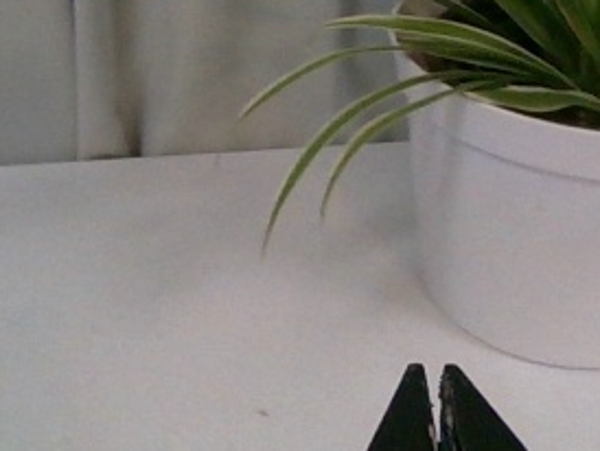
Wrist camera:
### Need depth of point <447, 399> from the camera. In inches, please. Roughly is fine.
Maybe 4 inches.

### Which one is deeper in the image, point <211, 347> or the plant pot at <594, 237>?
Point <211, 347> is the farther one.

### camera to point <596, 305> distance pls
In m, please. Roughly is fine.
Looks like 0.36 metres.

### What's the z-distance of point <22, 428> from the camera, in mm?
It's about 370 millimetres away.

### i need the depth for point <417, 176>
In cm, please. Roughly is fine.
Estimated at 39 centimetres.

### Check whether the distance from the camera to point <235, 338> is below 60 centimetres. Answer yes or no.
Yes.

